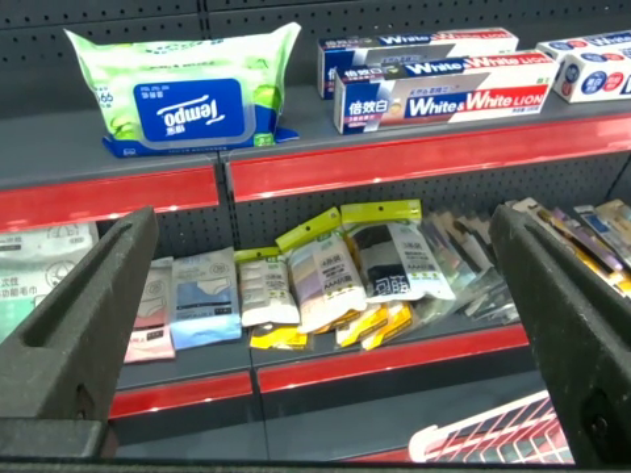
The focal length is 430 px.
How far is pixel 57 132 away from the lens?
0.465 m

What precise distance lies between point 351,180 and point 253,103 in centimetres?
12.5

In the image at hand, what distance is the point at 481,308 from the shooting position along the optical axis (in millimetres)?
780

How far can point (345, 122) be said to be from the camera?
17.54 inches

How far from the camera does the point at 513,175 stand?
93.1 cm

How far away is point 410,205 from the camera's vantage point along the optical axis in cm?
87.4

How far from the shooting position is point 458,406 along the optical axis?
1056 mm

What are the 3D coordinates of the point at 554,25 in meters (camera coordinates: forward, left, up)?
(0.702, -0.370, 0.330)

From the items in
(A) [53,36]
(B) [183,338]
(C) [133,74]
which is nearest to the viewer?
(C) [133,74]

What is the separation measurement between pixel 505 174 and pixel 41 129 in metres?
0.833

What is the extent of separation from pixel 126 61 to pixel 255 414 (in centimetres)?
85.6

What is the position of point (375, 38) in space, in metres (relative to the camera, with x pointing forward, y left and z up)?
(0.508, -0.068, 0.229)

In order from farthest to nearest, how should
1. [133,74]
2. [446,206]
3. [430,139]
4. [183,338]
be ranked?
[446,206]
[183,338]
[430,139]
[133,74]

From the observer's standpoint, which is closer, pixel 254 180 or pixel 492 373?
pixel 254 180

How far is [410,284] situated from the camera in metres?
0.714

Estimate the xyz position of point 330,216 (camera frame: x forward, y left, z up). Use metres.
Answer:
(0.848, -0.026, 0.039)

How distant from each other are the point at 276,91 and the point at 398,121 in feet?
0.442

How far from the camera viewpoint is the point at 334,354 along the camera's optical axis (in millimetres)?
731

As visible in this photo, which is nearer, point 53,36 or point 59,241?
point 53,36

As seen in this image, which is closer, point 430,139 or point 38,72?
point 430,139

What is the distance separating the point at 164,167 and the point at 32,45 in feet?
1.156

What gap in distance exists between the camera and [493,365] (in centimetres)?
108.4
